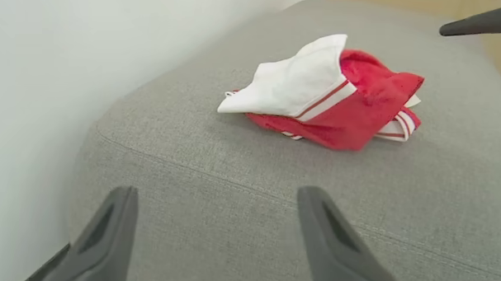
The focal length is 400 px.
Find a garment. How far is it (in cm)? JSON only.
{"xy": [328, 97], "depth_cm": 35.7}
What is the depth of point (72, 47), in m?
0.550
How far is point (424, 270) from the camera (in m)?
0.340
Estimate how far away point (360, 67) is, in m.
0.411
